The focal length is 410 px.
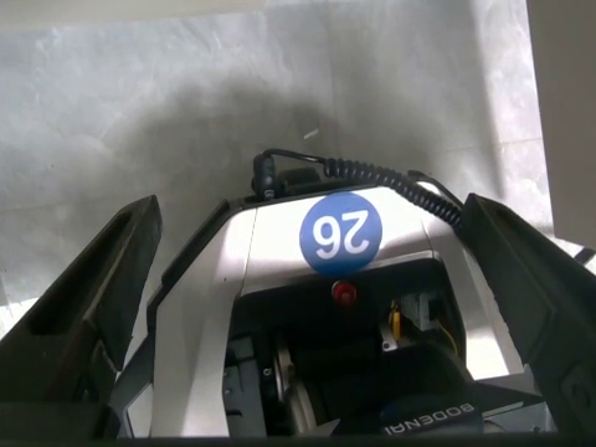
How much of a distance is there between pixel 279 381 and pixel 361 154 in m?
0.397

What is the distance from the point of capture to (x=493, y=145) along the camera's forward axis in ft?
2.499

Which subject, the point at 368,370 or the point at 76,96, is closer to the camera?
the point at 368,370

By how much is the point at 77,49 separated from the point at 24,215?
0.259 metres

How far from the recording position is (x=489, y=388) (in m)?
0.337

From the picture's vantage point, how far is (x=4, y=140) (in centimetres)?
56.3

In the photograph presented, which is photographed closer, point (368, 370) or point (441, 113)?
point (368, 370)

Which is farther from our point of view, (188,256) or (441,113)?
(441,113)

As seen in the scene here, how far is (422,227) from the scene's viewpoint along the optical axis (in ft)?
1.565

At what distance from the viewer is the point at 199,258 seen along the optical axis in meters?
0.443

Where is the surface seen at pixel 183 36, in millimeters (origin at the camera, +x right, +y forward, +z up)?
(-170, 592, 277)

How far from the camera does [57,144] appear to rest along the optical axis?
1.907ft

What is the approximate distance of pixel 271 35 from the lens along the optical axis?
0.624 meters

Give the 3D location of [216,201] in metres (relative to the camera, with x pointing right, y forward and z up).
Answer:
(-0.134, 0.659, 0.035)

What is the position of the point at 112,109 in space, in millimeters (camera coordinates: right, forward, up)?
(-276, 589, 169)

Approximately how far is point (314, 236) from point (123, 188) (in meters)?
0.344

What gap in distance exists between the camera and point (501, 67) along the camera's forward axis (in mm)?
731

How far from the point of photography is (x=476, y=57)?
0.717 metres

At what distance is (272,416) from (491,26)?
2.370ft

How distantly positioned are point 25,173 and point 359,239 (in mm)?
496

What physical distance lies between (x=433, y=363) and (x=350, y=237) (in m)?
0.154
